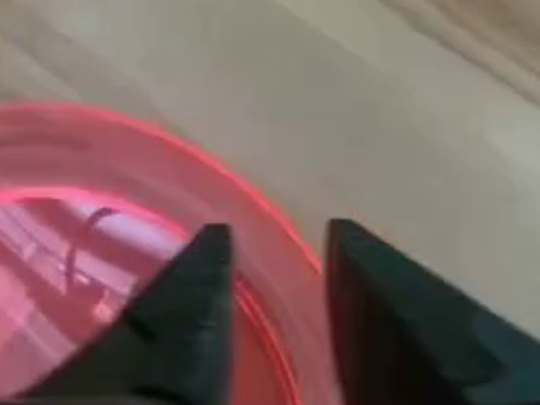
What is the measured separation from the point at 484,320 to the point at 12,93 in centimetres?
12.7

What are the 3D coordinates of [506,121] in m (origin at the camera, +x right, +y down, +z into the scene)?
(0.048, -0.017, 0.150)

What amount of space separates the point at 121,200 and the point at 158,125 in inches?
0.74

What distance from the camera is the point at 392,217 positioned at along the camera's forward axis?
152mm

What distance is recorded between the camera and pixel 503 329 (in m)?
0.074

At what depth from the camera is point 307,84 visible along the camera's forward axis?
15.5 cm

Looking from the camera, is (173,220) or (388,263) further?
(173,220)

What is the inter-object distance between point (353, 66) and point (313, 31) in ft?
0.039

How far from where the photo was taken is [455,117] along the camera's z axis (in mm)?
151

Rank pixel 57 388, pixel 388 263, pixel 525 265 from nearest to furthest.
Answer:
pixel 57 388
pixel 388 263
pixel 525 265

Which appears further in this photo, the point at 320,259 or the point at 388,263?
the point at 320,259

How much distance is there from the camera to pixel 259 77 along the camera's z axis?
0.157m

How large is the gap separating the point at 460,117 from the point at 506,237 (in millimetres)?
26

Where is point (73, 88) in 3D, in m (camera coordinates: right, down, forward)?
(-0.046, -0.027, 0.162)

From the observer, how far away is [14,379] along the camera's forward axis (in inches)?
6.32

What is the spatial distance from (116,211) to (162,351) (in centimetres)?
9.8

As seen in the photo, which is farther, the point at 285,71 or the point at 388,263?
the point at 285,71

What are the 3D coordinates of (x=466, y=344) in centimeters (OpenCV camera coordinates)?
(1.8, 1.3, 7.0)

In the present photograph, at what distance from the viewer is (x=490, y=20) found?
0.151 metres

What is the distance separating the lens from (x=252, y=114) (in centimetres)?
15.7

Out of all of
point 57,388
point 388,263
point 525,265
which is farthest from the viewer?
point 525,265

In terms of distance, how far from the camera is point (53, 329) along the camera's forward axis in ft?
0.527
